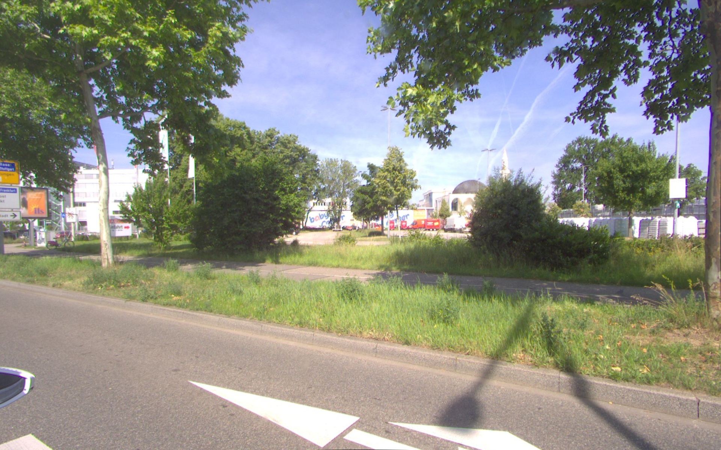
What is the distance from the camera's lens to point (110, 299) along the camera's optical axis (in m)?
8.00

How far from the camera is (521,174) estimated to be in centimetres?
1319

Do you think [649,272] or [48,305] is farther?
[649,272]

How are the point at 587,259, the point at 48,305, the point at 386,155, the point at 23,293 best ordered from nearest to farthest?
the point at 48,305 < the point at 23,293 < the point at 587,259 < the point at 386,155

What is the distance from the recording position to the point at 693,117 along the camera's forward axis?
20.4 feet

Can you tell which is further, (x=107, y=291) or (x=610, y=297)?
(x=107, y=291)

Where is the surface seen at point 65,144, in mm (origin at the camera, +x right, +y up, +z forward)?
(-16144, 4606, 20131)

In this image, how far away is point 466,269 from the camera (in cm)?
1234

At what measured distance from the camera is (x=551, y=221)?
40.6 feet

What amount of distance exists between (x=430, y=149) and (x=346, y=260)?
898cm

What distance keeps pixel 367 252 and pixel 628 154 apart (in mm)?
23066

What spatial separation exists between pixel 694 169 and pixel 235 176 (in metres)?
50.2

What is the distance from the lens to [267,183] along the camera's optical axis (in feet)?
61.9

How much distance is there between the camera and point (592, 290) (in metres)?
9.13

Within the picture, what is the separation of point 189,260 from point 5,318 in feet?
39.5

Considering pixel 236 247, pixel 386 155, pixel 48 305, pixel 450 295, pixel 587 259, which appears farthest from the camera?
pixel 386 155

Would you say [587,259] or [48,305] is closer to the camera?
[48,305]

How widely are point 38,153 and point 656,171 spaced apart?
131ft

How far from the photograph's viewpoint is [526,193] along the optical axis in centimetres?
1278

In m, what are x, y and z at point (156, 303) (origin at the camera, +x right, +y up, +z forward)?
(-4.04, -1.37, 7.30)

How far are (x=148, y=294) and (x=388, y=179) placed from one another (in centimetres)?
1684

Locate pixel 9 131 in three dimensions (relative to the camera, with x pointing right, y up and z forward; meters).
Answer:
(-17.55, 4.85, 18.42)

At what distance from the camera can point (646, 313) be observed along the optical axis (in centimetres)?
547
